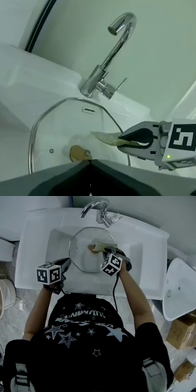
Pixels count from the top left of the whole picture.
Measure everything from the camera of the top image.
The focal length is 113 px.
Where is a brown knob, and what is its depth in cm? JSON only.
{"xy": [80, 152], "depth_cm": 29.9}
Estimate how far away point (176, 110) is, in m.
1.22
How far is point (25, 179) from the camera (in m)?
0.07
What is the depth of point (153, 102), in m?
0.94
